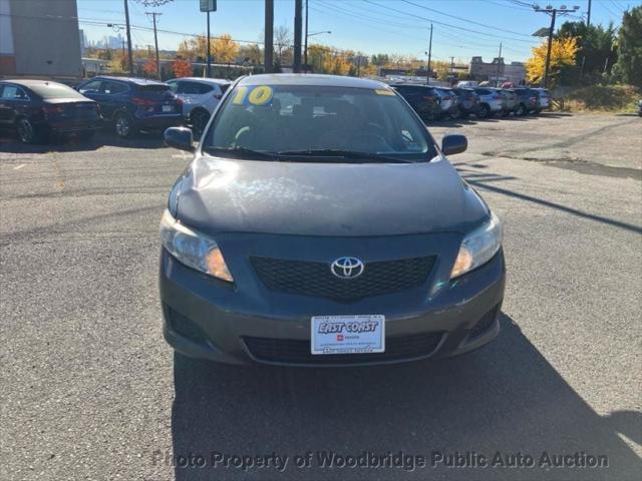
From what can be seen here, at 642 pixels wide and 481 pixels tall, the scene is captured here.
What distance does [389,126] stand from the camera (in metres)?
4.23

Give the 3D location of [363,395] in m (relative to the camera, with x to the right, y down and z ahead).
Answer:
(0.23, 0.85, 3.07)

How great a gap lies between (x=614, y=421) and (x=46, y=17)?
54.5 metres

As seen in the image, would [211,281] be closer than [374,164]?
Yes

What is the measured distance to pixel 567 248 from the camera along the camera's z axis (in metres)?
5.94

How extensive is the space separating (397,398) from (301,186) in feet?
4.17

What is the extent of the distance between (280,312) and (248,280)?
22 centimetres

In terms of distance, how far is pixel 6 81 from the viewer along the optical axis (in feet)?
44.0

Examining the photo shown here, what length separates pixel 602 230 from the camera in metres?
6.68

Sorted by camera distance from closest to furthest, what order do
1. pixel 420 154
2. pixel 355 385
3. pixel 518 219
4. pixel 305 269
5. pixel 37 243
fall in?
pixel 305 269 < pixel 355 385 < pixel 420 154 < pixel 37 243 < pixel 518 219

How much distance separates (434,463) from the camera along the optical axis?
255 centimetres

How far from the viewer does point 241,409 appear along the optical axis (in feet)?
9.55

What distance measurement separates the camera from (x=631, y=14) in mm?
54500

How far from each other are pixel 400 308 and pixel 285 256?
0.59 meters

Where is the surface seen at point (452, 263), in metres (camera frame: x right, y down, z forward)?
(0.65, 0.11, 2.77)

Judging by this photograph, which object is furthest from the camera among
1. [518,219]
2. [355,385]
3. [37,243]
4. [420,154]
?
[518,219]

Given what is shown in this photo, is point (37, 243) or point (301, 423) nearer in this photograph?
point (301, 423)

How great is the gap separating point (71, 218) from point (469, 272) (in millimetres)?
5278

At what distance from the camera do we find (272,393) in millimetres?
3059

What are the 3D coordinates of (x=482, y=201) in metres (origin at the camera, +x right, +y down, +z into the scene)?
(0.96, -0.23, 3.36)

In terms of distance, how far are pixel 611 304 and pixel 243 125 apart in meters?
3.17

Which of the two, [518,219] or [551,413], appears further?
[518,219]

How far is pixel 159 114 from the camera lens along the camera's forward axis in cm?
1459
